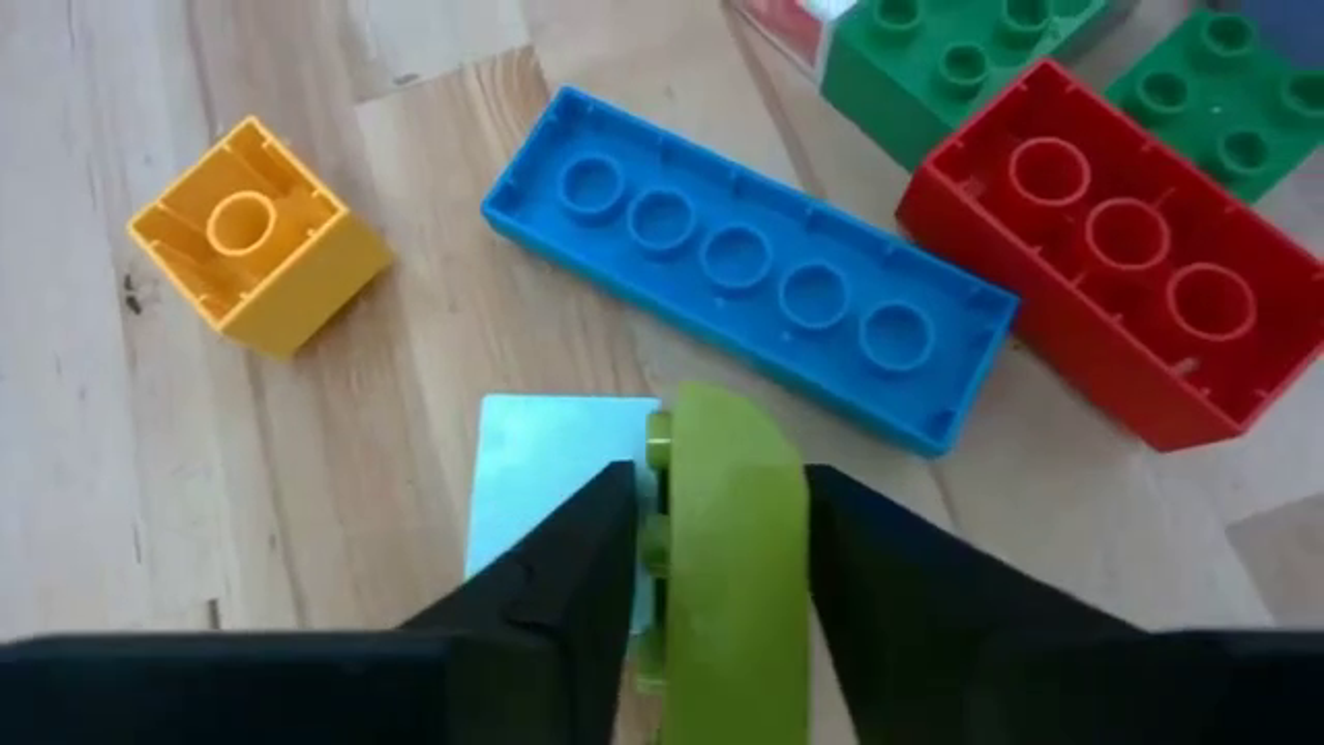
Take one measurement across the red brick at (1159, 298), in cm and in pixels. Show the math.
True span ≈ 6.4 cm
Opposite edges: (945, 138), (1283, 390)
Span in the image = √((1283 - 945)² + (390 - 138)²) = 422 px
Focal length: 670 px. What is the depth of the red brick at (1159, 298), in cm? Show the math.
Depth = focal length × true span / span in the image = 670 × 6.4 / 422 = 10.2 cm
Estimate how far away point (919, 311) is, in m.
0.118
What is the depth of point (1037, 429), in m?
0.124
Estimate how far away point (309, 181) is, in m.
0.123
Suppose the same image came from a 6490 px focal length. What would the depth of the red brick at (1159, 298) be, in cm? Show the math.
Depth = focal length × true span / span in the image = 6490 × 6.4 / 422 = 98.4 cm
